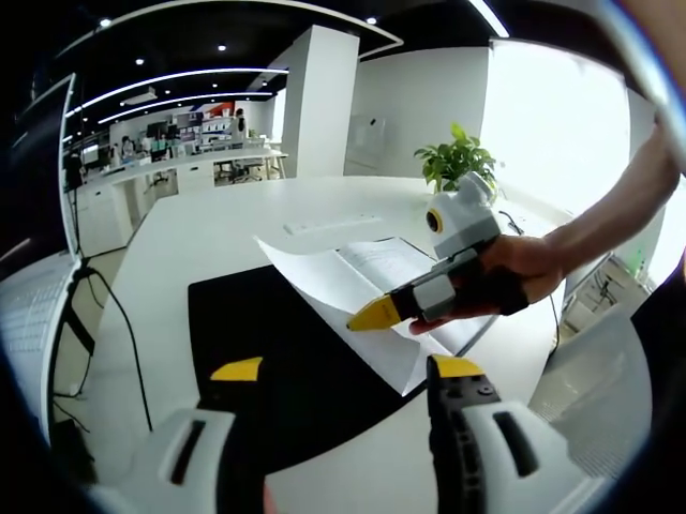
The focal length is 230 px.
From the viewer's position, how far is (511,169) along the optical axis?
1.793 m

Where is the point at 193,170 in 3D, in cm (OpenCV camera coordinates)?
(-147.2, -83.7, 171.1)

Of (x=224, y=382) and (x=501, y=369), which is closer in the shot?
(x=224, y=382)

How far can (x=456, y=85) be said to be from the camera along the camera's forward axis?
191.1 cm

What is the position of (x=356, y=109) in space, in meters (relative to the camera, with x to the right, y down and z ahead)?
(0.183, -2.502, 3.251)

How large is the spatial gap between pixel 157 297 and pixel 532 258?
514 mm

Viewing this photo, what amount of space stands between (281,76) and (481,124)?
5602 millimetres

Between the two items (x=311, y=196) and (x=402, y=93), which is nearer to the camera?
(x=311, y=196)

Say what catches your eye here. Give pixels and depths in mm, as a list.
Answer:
- sheet [333, 284]: 368 mm
- plant [456, 162]: 785 mm

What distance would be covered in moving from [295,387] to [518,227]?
1.084 meters

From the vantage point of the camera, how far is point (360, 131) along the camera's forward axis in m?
3.196

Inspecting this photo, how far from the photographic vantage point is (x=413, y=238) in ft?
1.902

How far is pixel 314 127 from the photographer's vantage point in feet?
8.283

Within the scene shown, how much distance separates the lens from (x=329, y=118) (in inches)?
100.20

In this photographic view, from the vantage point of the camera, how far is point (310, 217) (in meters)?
0.625

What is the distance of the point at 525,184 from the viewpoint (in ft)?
5.608

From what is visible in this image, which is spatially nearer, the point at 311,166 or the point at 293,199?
the point at 293,199

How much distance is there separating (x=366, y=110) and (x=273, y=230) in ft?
11.437
